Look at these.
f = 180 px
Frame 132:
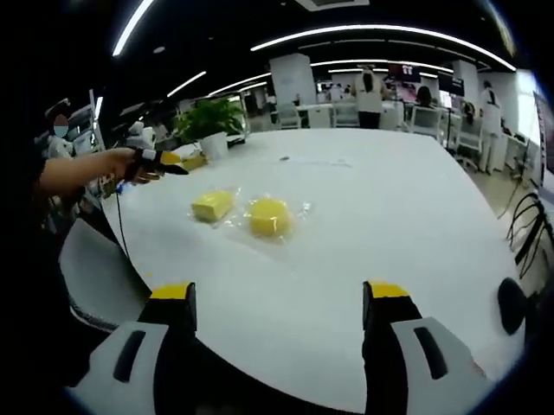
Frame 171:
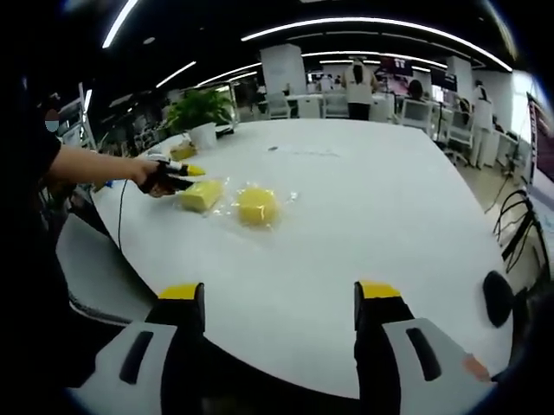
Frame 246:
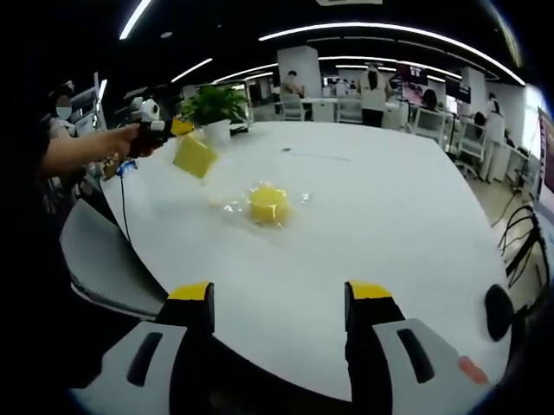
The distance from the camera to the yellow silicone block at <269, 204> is 33.0 cm.
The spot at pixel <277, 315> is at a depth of 19.6 cm.
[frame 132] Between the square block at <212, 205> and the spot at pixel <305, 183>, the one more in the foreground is the square block at <212, 205>.
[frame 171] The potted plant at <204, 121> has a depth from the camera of 78.5 cm.
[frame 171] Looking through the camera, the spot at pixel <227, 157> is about 69.2 cm away.
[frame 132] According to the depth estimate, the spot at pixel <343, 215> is 33.7 cm from the camera.
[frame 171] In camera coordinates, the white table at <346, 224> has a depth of 30.1 cm.
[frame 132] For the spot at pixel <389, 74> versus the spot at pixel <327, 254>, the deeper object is the spot at pixel <389, 74>.
